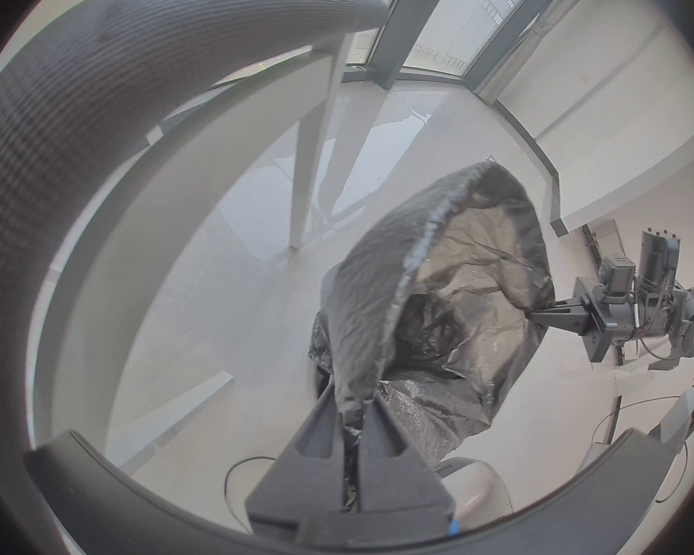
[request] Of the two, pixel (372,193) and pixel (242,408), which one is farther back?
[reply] pixel (372,193)
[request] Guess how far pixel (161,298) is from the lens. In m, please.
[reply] ~0.345 meters
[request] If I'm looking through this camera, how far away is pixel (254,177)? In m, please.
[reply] ~0.480 meters
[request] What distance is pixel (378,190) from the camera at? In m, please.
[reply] ~0.585 meters
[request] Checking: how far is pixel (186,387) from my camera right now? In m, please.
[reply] ~0.319 meters
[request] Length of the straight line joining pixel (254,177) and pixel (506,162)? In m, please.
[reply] ~1.481 meters
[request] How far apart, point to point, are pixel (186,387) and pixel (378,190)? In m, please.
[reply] ~0.701 meters
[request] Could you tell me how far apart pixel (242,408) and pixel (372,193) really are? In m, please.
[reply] ~0.634 meters
